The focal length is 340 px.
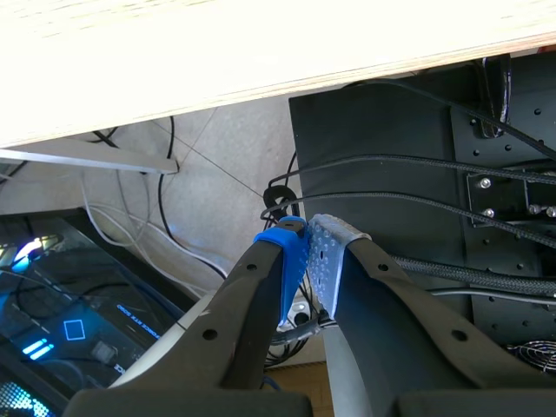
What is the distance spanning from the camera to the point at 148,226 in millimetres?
920

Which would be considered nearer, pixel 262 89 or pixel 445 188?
pixel 262 89

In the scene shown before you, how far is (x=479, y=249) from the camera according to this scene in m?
0.350

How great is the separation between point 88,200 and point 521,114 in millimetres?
974

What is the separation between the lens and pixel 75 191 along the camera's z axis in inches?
36.97

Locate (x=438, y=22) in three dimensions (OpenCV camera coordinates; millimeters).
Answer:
(59, -73, 127)

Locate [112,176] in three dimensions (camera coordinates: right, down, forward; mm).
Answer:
(-455, -106, 920)

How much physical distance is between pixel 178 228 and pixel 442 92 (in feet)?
2.418

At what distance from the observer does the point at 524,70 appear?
12.94 inches

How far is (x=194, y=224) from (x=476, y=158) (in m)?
0.715

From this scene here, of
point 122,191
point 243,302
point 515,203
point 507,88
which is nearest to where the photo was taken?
point 243,302

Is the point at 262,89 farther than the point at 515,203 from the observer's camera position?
No

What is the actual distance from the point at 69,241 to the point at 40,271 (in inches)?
4.00

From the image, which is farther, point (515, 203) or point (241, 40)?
point (515, 203)

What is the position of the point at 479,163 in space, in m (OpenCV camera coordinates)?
(0.200, -0.052, 0.340)

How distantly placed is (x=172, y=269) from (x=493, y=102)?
2.710 feet

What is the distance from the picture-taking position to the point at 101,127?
154mm

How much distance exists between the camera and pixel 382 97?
35.1 centimetres

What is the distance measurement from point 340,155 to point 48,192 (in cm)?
92.5

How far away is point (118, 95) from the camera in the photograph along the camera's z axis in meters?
0.142

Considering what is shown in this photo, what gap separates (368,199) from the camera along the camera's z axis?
14.31 inches

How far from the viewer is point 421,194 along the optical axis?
0.357 metres

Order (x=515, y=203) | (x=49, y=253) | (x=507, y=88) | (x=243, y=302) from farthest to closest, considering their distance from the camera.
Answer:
(x=49, y=253) → (x=515, y=203) → (x=507, y=88) → (x=243, y=302)
